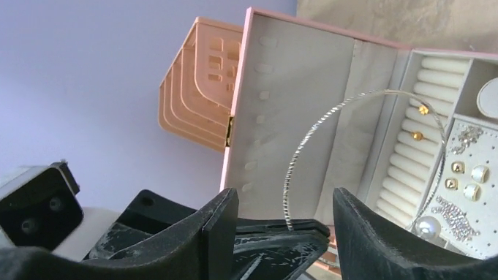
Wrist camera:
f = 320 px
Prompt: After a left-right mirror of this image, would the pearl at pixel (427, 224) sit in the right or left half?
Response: left

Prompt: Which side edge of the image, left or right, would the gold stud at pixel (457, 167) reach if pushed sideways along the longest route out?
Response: left

